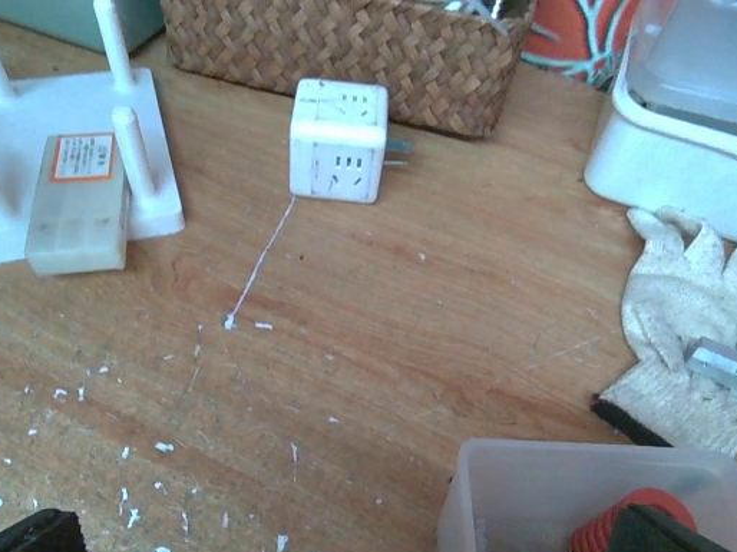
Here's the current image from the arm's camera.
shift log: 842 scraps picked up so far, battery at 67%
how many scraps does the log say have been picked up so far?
the log says 842 scraps have been picked up.
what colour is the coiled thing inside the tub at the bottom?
red
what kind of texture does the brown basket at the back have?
it has a woven, criss-cross texture.
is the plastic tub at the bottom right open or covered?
it's open, with no lid on top.
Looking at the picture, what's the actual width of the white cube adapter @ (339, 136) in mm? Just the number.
58
